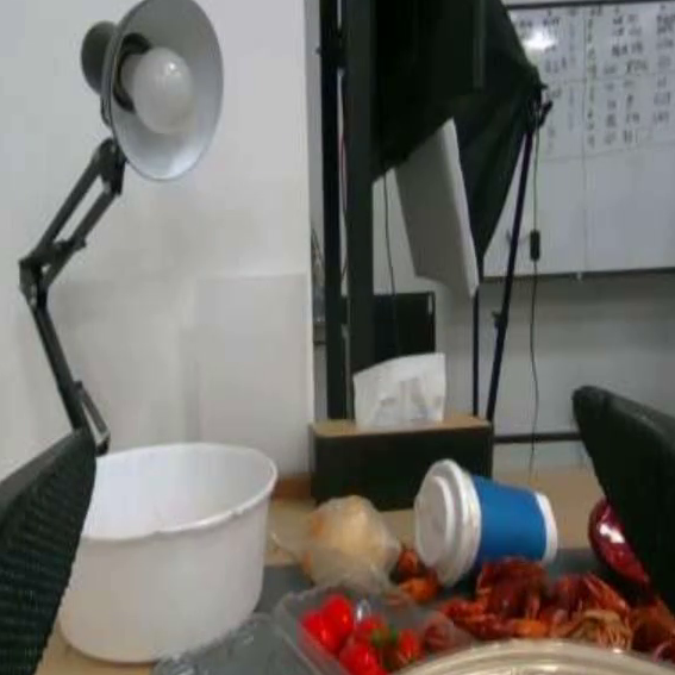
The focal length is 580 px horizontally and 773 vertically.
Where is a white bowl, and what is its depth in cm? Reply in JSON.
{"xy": [173, 545], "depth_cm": 44.7}
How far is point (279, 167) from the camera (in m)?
0.80
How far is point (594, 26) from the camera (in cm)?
246.0
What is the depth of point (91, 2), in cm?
77.8
